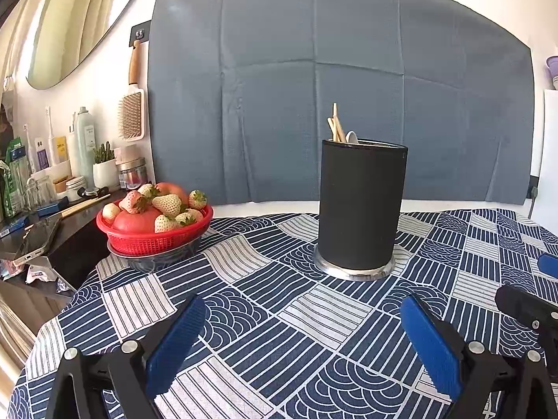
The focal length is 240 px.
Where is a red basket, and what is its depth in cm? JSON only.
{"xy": [148, 244], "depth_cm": 24.6}
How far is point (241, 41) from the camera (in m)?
0.39
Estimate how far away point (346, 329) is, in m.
0.22
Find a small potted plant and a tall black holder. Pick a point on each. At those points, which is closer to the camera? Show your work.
Small potted plant: pixel (105, 169), depth ≈ 40.2 cm
Tall black holder: pixel (362, 176), depth ≈ 24.8 cm
Compare the depths: 24.8 < 40.2
Closer to the camera: tall black holder
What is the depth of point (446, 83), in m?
0.45
